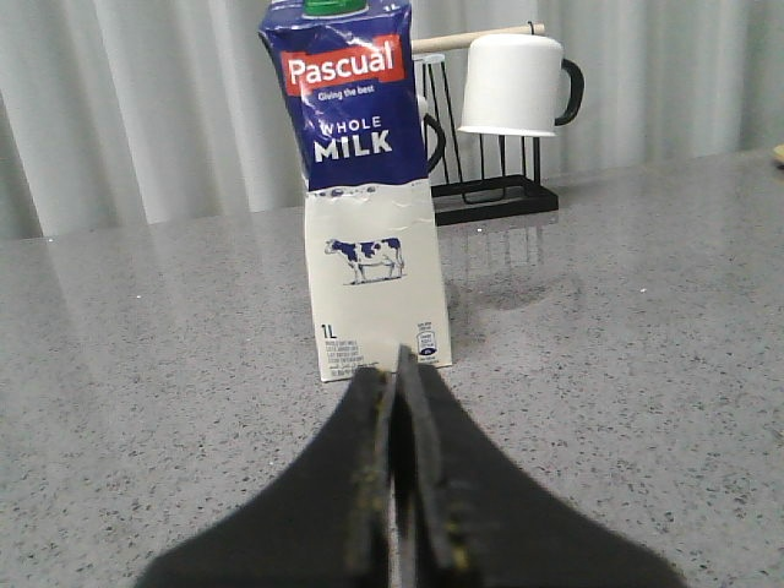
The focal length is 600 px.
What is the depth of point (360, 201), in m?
0.29
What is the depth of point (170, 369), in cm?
37.7
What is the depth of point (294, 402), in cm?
32.2
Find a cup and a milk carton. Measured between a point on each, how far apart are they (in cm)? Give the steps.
Cup: pixel (512, 76), depth: about 54.2 cm
Milk carton: pixel (338, 52), depth: about 27.5 cm
Difference across the image: about 15.1 cm
Depth difference = 54.2 - 27.5 = 26.7 cm
Distance = sqrt(difference across the image^2 + depth difference^2) = sqrt(15.1^2 + 26.7^2) = 30.7 cm
